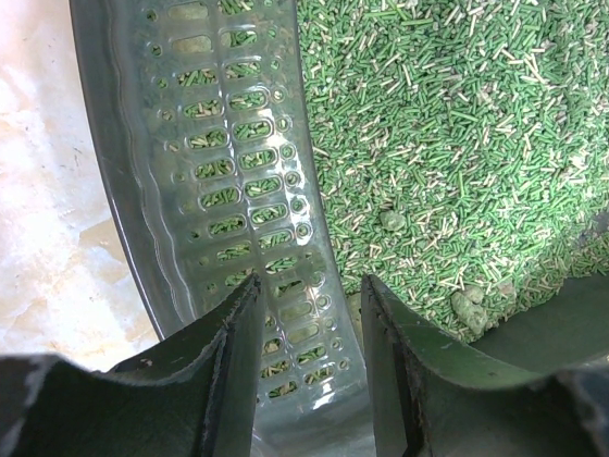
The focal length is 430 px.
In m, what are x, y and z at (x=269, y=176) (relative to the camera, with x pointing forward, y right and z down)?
(0.153, -0.013, -0.019)

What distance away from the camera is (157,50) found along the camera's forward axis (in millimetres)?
134

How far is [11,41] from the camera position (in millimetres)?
185

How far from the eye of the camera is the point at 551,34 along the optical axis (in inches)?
7.46

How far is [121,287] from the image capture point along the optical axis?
217 mm

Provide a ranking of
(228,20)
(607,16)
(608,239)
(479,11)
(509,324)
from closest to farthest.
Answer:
(228,20)
(479,11)
(607,16)
(509,324)
(608,239)

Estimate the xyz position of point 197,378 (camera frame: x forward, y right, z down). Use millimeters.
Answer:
(67, -17, 24)

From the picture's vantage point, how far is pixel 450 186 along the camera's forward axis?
0.720 ft

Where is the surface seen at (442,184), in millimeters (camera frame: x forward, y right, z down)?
(220, 72, -23)

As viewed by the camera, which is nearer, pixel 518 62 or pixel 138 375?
pixel 138 375

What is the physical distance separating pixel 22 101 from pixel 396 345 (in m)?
0.20

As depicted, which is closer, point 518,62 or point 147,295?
point 147,295

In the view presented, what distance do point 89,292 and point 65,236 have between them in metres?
0.03

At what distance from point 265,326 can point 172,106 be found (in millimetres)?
85

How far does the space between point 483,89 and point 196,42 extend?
0.441ft

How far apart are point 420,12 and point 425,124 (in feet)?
0.17

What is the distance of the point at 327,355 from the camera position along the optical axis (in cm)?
17.3

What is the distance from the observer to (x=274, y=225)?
6.18 inches

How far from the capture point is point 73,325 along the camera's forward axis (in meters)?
0.21

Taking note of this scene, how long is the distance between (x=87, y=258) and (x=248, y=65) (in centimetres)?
13.0

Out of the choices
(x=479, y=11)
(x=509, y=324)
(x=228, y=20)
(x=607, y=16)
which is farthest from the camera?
(x=509, y=324)

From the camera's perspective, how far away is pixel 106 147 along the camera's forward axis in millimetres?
143
